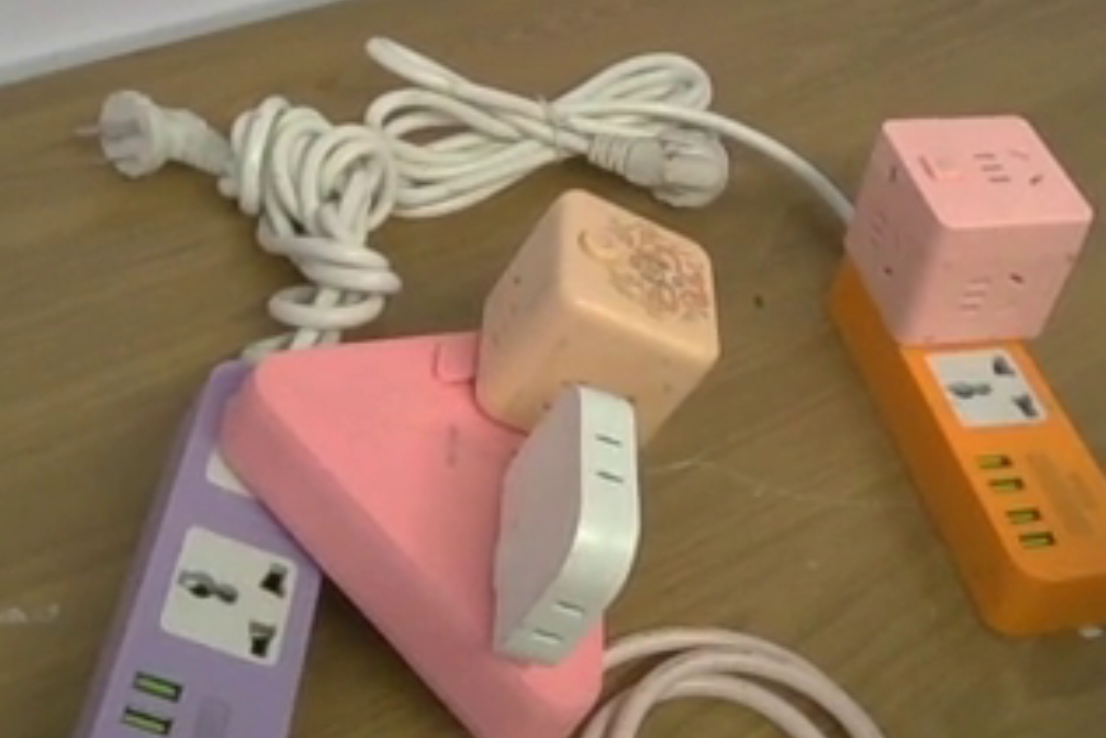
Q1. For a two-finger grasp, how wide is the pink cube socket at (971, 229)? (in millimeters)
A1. 86 mm

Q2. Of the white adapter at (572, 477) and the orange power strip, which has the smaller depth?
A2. The white adapter

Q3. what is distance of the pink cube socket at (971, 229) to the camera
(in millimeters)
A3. 459 mm

